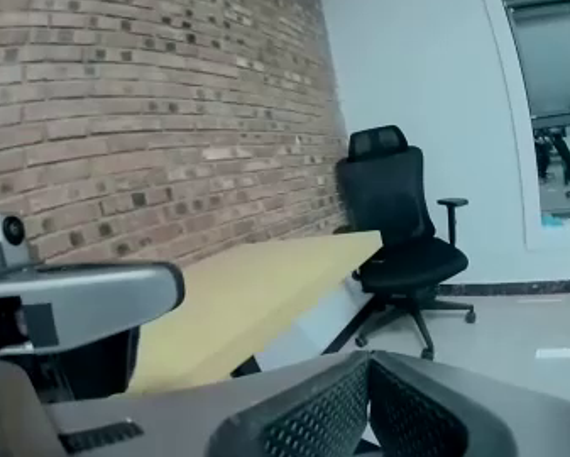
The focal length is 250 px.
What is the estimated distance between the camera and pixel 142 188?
806 mm

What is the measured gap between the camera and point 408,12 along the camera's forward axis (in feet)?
3.77

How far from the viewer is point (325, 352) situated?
1242 millimetres

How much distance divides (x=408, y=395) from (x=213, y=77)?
1.17 m

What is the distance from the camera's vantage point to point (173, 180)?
87.6 cm

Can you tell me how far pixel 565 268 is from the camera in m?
0.86

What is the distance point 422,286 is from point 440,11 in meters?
1.58

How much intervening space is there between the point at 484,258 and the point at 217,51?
1.77m

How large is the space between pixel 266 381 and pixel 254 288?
1.209 feet

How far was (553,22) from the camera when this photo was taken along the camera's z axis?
75.7 cm

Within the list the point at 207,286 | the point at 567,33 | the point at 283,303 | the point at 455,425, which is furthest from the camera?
the point at 567,33

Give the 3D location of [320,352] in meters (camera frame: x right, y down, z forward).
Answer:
(0.152, 0.627, 1.223)

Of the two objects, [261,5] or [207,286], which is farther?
[261,5]

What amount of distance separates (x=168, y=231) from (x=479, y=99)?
1591 mm

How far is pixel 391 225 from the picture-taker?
4.507ft

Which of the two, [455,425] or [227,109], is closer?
[455,425]

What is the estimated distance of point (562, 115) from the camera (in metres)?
0.90

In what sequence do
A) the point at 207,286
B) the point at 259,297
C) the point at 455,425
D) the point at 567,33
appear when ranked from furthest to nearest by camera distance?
1. the point at 567,33
2. the point at 207,286
3. the point at 259,297
4. the point at 455,425

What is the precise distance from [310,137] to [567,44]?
1.84m

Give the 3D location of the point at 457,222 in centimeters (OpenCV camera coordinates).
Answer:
(101.4, -3.4, 128.4)

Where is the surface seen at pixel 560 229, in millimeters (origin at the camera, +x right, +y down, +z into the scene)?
(1578, 10, 924)

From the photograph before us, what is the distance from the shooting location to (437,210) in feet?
4.46
